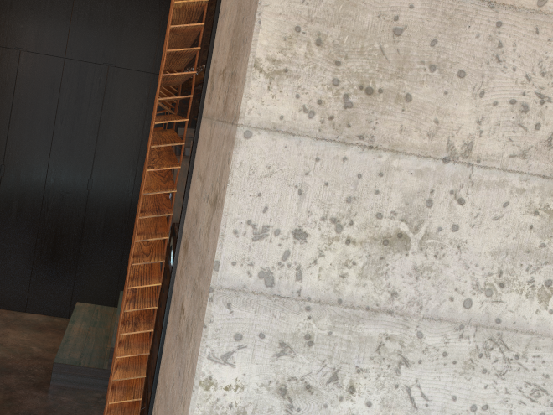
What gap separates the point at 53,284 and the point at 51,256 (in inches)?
9.6

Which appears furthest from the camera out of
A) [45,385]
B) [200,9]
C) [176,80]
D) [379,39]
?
[45,385]

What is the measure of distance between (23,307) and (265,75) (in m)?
5.82

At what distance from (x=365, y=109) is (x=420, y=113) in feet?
0.23

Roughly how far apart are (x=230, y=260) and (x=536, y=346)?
1.35 ft

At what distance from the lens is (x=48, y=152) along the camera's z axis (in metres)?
6.07

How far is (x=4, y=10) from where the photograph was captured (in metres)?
5.85

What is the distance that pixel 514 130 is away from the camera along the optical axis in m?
0.95

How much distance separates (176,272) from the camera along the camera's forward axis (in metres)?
1.56

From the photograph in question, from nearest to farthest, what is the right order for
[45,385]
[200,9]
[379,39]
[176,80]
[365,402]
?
[379,39]
[365,402]
[200,9]
[176,80]
[45,385]

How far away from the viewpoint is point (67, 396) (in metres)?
4.70

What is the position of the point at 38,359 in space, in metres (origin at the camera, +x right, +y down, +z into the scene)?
(-1.68, 1.08, 5.24)

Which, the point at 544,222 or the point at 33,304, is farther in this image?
the point at 33,304

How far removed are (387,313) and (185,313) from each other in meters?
0.38

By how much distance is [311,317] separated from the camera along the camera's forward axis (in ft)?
3.08

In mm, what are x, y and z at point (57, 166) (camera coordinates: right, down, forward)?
(-1831, -340, 6093)

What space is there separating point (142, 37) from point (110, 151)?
0.99m

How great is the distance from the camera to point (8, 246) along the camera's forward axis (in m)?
6.12

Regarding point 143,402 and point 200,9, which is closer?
point 200,9

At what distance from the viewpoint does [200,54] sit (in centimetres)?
201

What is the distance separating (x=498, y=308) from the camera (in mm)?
976

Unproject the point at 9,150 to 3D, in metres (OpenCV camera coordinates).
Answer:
(-2.21, -0.47, 6.01)

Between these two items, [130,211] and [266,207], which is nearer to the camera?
[266,207]
